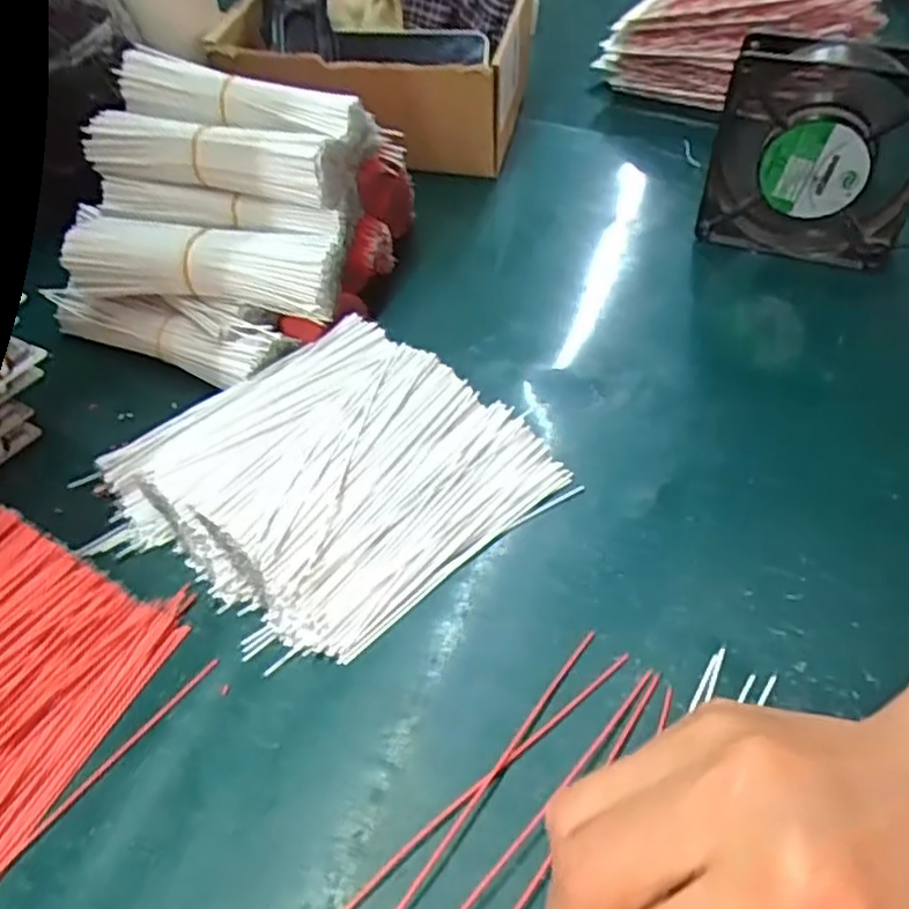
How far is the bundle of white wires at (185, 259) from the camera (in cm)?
42.2
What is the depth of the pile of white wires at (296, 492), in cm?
36.4
